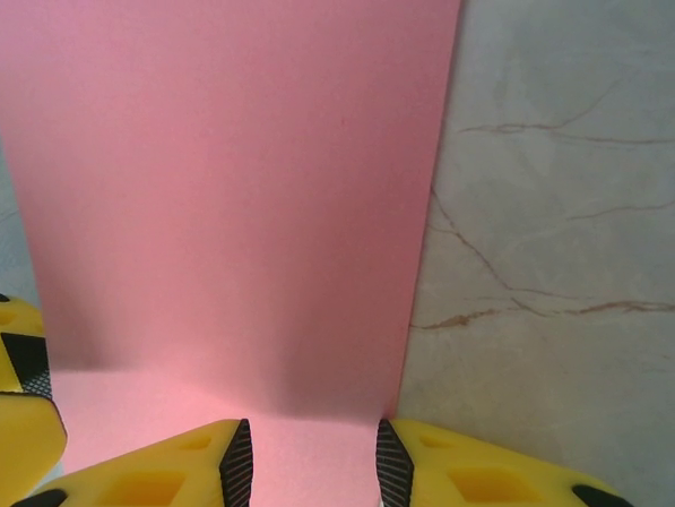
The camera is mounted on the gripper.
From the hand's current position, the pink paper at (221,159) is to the left.
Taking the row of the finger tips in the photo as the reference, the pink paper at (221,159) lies above it.
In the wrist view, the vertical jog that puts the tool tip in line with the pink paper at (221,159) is 5.4 centimetres up.
